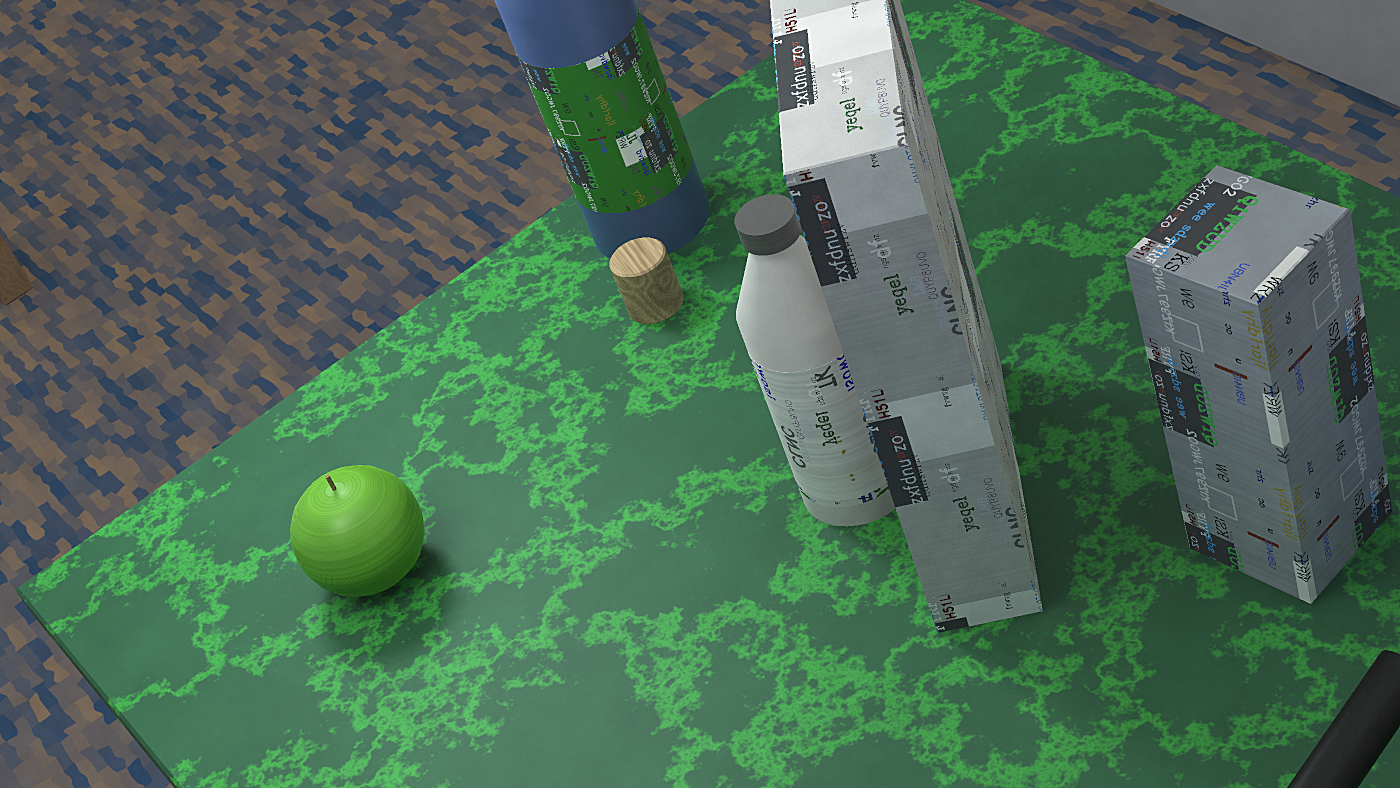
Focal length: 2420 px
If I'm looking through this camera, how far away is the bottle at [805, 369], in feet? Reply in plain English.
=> Its depth is about 3.9 ft.
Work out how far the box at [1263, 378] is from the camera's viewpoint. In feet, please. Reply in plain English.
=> I'd estimate 3.5 ft.
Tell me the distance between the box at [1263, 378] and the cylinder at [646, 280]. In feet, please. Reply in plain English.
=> ~1.5 ft
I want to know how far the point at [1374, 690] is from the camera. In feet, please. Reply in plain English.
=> Maybe 3.1 ft.
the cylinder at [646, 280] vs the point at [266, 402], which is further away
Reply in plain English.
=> The point at [266, 402] is further away.
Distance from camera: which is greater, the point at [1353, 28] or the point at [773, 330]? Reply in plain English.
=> The point at [1353, 28] is further.
